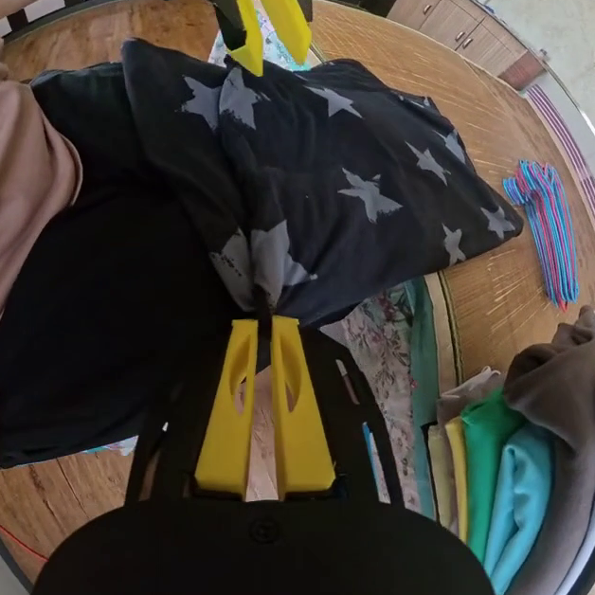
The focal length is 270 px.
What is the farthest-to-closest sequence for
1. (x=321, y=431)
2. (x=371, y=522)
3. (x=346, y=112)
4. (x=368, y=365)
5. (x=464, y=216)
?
(x=368, y=365), (x=464, y=216), (x=346, y=112), (x=321, y=431), (x=371, y=522)

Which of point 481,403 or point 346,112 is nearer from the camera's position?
point 481,403

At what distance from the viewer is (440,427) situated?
0.271m

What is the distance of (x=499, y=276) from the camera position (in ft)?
1.384

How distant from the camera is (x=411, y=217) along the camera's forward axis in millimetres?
310

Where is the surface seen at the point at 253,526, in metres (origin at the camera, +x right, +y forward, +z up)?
(-0.007, 0.040, -0.045)

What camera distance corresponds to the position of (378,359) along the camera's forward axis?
18.95 inches

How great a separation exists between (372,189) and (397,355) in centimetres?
26.4

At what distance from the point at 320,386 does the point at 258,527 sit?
4.8 centimetres

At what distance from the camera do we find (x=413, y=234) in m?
0.307

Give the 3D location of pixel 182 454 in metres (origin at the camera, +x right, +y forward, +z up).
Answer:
(-0.029, 0.056, -0.040)

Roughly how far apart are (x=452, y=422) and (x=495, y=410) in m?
0.047

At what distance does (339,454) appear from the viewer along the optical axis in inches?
2.48

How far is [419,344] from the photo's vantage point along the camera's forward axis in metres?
0.362

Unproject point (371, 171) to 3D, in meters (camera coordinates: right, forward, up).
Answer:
(0.093, 0.305, 0.155)

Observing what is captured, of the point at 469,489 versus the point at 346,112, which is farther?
the point at 346,112

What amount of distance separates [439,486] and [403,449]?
0.534 ft

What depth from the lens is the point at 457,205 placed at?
0.363m

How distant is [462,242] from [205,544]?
0.433m

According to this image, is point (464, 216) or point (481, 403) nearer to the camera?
point (481, 403)

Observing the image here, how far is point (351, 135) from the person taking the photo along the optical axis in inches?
12.11

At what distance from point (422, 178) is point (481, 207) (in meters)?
0.150

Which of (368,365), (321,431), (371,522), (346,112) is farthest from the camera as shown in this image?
(368,365)
